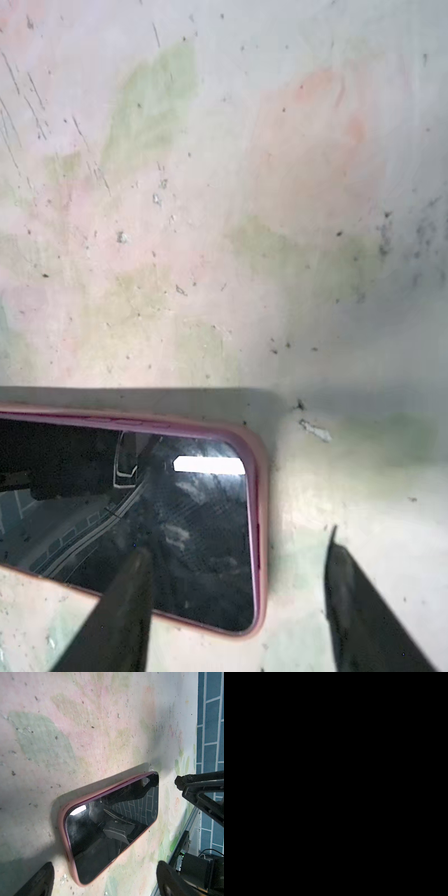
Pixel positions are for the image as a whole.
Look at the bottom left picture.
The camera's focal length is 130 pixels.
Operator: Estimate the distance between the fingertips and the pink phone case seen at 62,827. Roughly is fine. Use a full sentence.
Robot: The gap between the jaw tips and the pink phone case seen at 62,827 is about 4 centimeters.
